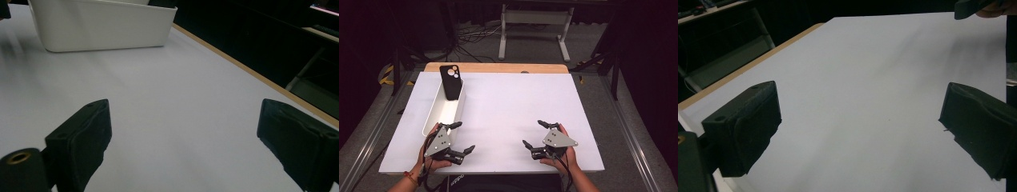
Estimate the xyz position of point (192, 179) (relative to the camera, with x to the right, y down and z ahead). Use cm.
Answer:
(2.5, 9.0, 18.7)

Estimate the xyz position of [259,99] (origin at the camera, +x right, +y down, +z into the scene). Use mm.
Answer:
(190, 8, 364)

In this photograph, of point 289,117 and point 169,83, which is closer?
point 289,117

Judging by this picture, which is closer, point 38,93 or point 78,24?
point 38,93

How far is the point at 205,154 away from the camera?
21.8 centimetres

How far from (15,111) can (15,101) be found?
0.019 m

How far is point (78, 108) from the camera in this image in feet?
0.721

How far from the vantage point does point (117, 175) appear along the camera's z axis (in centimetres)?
17.0

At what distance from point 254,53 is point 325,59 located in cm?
52.1

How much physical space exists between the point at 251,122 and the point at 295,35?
0.935 metres

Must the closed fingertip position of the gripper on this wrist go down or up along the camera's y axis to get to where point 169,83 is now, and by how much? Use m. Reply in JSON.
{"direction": "up", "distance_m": 0.029}

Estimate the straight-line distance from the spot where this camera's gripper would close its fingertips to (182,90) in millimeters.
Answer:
204

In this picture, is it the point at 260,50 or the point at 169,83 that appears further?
the point at 260,50

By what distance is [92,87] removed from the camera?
25.8 cm

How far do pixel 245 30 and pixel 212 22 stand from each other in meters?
0.292

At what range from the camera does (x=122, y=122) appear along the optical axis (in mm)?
222

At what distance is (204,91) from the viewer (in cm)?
33.1

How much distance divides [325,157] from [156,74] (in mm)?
290

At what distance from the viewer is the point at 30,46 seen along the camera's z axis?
0.974ft

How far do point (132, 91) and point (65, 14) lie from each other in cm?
15.8

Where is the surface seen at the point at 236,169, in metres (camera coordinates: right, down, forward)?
(0.083, 0.090, 0.213)

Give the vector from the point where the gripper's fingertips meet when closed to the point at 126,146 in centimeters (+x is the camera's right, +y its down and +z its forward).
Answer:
(-5.7, 5.1, 8.5)

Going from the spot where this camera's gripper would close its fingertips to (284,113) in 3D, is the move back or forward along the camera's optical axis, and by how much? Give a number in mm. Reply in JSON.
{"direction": "back", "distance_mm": 34}

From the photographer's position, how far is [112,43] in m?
0.352

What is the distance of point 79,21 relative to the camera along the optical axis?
0.286 m

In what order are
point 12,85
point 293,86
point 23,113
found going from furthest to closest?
point 293,86 → point 12,85 → point 23,113

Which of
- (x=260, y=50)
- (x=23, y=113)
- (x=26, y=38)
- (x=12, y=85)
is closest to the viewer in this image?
(x=23, y=113)
